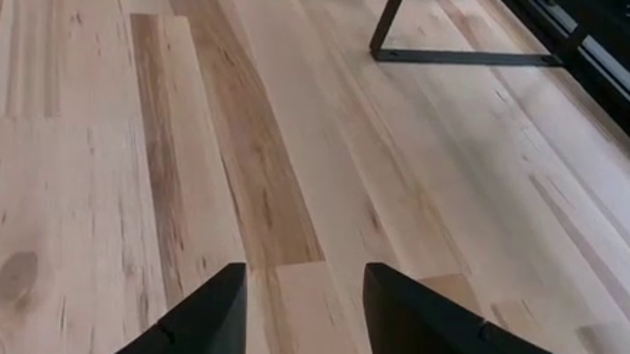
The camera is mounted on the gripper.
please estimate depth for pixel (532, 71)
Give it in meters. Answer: I'd estimate 0.470 m.
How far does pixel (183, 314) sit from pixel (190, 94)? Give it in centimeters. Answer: 26.2 cm
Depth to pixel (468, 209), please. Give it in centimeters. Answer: 32.0 cm.
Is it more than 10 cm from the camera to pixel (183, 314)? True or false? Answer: False
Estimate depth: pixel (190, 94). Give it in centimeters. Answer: 31.7 cm, roughly.
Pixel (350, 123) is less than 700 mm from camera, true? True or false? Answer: True
